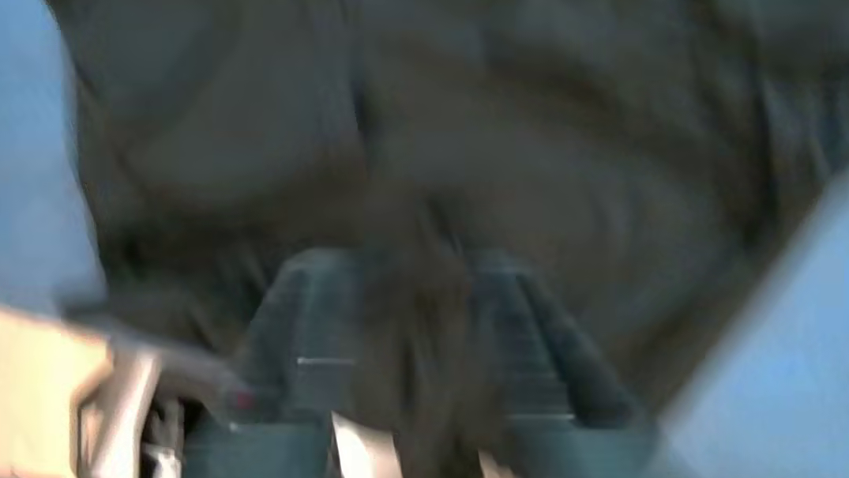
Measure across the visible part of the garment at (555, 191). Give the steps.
True size ≈ 41.7 cm
Edge pixels: (84, 191), (817, 191)
Apparent size = 817 − 84 = 733 px
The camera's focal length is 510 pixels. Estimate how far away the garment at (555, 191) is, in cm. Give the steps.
Distance = focal length × true size / apparent size = 510 × 41.7 / 733 = 29.0 cm
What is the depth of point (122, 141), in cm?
31.4
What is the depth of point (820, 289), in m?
0.26
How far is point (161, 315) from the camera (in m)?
0.32
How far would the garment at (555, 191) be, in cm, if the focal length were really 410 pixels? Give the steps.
Distance = focal length × true size / apparent size = 410 × 41.7 / 733 = 23.3 cm
